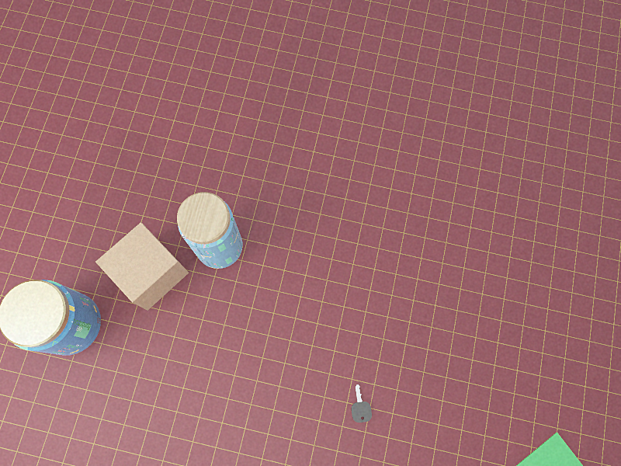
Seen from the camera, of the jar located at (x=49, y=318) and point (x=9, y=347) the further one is point (x=9, y=347).
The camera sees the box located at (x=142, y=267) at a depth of 27.6 in.
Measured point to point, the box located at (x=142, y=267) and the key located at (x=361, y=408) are 13.0 in apart.
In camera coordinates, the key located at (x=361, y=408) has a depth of 28.8 in.
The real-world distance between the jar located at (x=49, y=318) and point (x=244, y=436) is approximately 11.0 in.
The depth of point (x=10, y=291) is 25.5 in.
